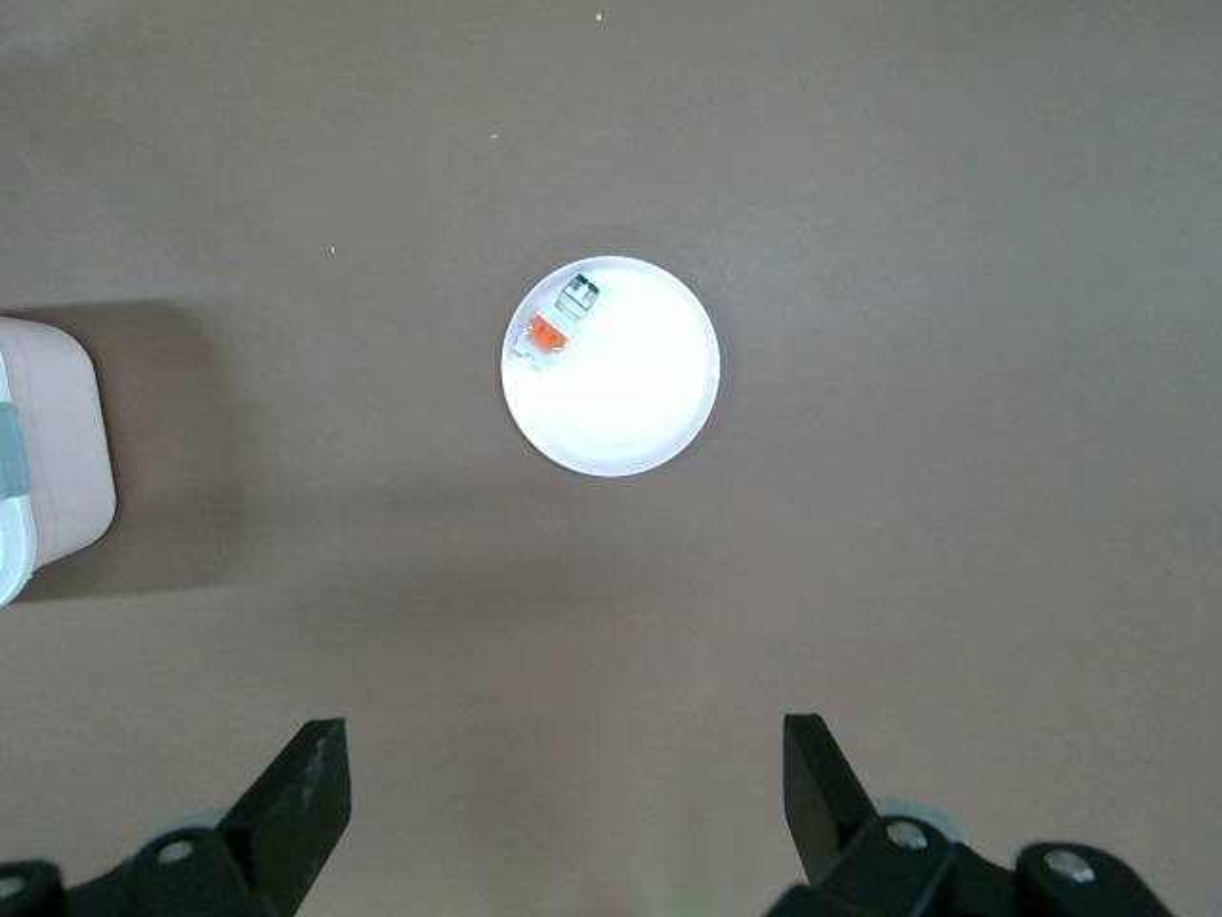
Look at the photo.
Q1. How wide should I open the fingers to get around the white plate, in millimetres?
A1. about 185 mm

